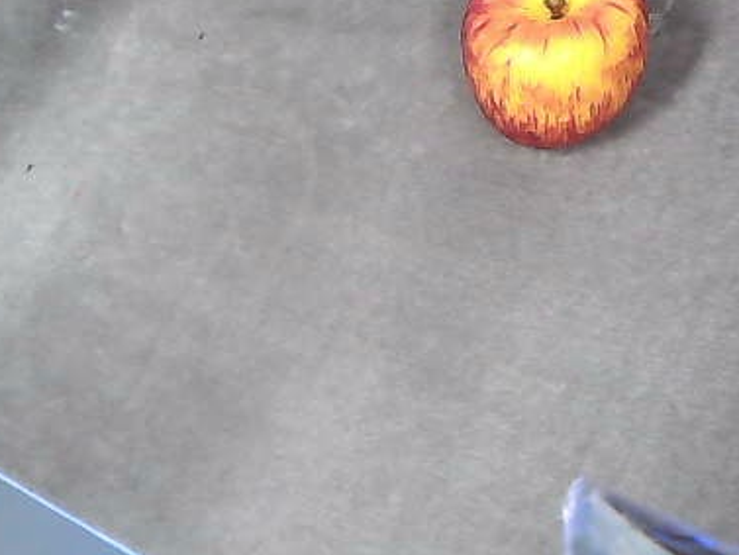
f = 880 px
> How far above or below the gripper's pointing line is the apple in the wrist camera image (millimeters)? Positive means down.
-57
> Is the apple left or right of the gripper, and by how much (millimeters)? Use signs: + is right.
+104
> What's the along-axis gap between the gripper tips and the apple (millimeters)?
226
